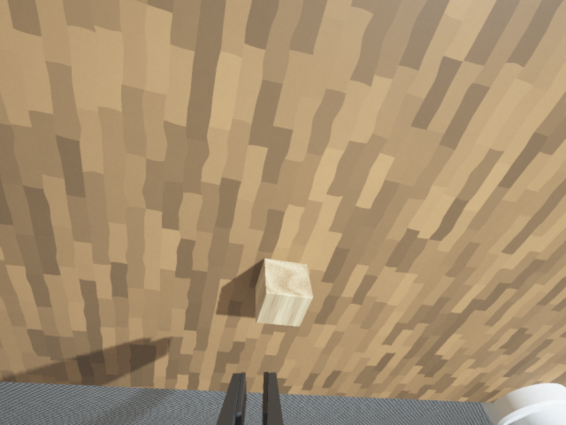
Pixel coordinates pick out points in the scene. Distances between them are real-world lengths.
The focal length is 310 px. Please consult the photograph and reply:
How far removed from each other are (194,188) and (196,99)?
0.156ft

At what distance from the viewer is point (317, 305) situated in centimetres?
23.5

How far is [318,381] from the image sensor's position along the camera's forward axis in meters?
0.301

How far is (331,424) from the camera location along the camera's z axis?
2170 mm

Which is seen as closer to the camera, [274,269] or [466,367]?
[274,269]

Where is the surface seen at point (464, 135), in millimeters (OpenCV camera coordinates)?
(96, -40, 164)

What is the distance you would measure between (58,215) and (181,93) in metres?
0.101

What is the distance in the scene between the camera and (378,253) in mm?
209

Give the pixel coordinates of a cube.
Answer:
[282, 293]

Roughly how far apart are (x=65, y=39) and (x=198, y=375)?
0.869ft

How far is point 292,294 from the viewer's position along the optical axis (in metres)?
0.183

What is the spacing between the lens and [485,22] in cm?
13.5

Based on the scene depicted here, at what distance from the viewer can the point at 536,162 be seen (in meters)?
0.178

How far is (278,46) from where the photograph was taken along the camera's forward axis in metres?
0.133

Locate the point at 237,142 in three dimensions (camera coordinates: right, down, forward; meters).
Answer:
(-0.023, -0.035, 0.157)

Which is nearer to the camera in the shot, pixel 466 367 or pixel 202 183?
pixel 202 183

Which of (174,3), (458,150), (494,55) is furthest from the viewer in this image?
(458,150)

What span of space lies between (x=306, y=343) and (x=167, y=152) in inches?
7.61
